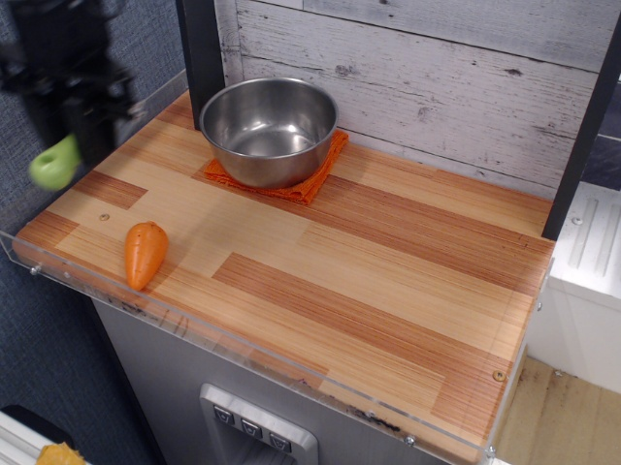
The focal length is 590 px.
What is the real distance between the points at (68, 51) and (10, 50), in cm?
4.8
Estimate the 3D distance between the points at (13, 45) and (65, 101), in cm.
4.7
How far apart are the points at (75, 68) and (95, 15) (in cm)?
3.4
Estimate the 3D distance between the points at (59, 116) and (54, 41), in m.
0.064
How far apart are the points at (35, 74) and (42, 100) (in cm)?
1.6
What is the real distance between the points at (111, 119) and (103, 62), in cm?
4.1
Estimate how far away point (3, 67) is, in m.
0.360
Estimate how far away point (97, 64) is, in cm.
33.8
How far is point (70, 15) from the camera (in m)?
0.323
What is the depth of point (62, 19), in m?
0.319
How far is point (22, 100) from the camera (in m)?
0.353
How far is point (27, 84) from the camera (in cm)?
34.9
